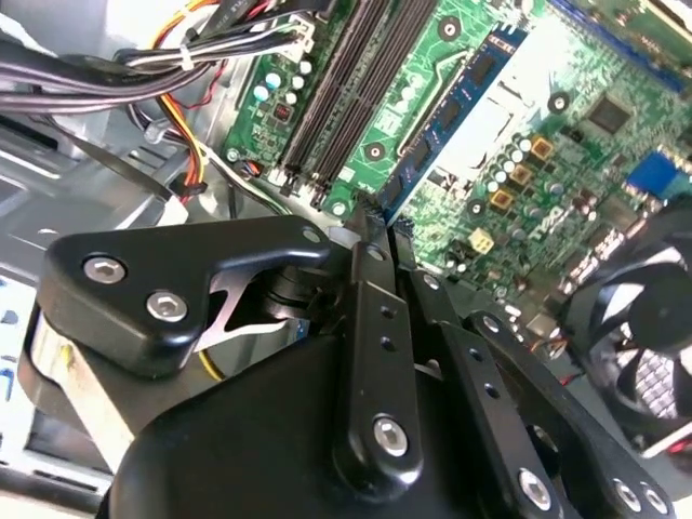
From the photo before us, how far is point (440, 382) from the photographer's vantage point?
90mm

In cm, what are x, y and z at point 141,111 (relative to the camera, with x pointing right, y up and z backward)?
(-10.2, 7.3, -21.4)

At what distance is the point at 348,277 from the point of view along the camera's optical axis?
11.1cm

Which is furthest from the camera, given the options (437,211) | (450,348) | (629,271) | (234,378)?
(437,211)

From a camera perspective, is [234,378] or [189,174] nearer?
[234,378]

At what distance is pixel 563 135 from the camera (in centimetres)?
24.6

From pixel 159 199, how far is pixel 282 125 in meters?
0.087

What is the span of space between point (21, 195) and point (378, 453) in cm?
17.0

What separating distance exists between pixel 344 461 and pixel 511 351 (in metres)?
0.065

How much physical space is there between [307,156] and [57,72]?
12.9 cm

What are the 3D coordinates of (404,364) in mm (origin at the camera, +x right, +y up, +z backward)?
(11, -20, -80)

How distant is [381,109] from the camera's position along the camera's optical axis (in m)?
0.241

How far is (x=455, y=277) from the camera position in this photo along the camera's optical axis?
0.302 metres

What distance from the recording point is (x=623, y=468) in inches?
3.28

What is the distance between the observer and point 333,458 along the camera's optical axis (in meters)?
0.063

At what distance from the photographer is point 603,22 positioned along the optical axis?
0.639 feet

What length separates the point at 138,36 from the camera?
0.794 feet

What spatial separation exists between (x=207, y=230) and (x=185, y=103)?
18.6 centimetres

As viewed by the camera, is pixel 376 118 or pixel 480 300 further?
pixel 480 300

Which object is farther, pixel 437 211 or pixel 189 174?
pixel 437 211

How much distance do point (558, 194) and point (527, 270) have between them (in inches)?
2.36

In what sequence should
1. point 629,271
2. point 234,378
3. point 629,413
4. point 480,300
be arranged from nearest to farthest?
1. point 234,378
2. point 629,413
3. point 629,271
4. point 480,300

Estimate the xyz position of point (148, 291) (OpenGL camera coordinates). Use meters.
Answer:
(-0.033, -0.006, -0.072)
